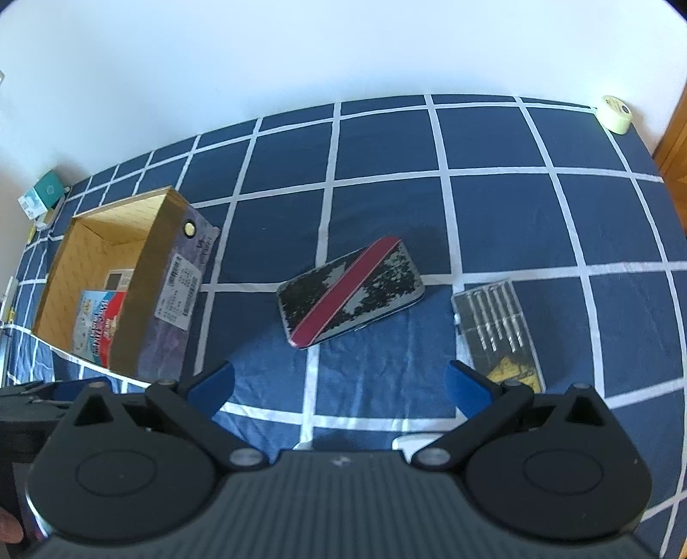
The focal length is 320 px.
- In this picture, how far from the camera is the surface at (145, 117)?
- About 528 millimetres.
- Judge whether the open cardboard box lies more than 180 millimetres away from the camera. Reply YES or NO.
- YES.
